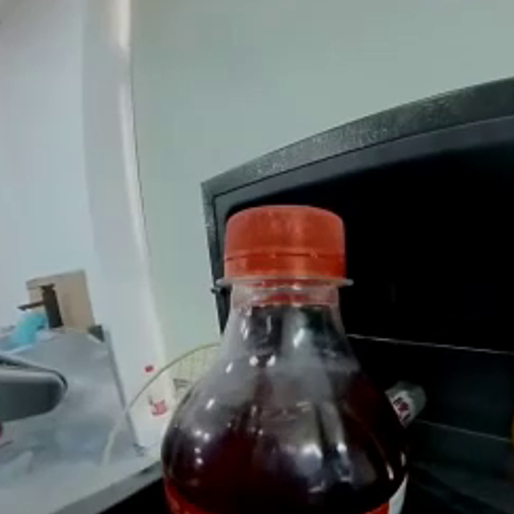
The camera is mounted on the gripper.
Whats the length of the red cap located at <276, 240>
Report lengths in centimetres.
Measured along its longest side, the red cap located at <276, 240> is about 2.7 centimetres.
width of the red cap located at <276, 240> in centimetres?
Side to side, the width of the red cap located at <276, 240> is about 1.5 centimetres.
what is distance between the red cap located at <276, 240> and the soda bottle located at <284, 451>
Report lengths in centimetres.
The real-world distance between the red cap located at <276, 240> and the soda bottle located at <284, 451> is approximately 4.3 centimetres.
